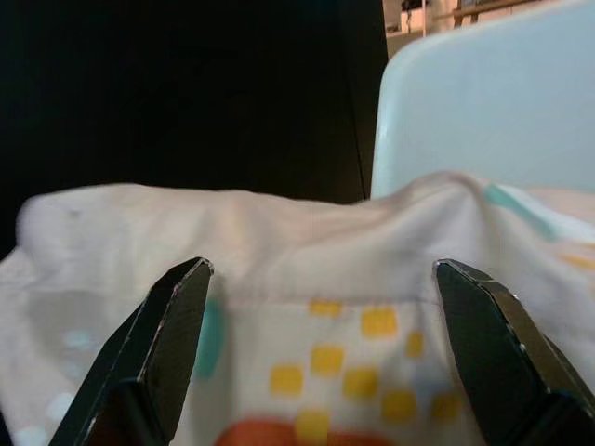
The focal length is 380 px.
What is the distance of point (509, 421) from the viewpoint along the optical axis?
7.5 cm

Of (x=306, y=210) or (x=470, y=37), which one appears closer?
(x=306, y=210)

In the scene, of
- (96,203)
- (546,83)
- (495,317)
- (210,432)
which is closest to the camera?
(495,317)

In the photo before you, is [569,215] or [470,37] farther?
[470,37]

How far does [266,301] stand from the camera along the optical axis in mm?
120

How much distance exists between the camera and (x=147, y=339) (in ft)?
0.244

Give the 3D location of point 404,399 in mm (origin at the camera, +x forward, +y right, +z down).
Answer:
(103, 28, 48)

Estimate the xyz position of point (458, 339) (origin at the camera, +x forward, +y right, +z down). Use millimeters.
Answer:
(97, 41, 30)

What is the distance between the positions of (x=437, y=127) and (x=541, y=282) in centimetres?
24.8

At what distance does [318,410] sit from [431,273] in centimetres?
5.2

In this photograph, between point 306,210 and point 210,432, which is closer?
point 210,432

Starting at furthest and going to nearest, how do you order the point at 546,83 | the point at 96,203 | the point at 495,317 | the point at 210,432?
1. the point at 546,83
2. the point at 96,203
3. the point at 210,432
4. the point at 495,317

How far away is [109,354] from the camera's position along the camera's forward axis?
7.2 cm

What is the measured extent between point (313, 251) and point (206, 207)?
1.87 inches

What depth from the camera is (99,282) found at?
14.4 centimetres

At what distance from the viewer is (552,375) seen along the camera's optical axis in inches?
2.67

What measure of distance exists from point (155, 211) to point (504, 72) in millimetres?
325

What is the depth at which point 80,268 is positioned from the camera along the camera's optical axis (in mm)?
148

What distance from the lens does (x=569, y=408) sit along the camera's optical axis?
65 millimetres

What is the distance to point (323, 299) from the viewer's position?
0.119 metres

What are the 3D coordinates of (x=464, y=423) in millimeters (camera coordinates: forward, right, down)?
(96, 42, 51)

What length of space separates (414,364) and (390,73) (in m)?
0.288

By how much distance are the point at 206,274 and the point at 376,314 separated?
0.052 m
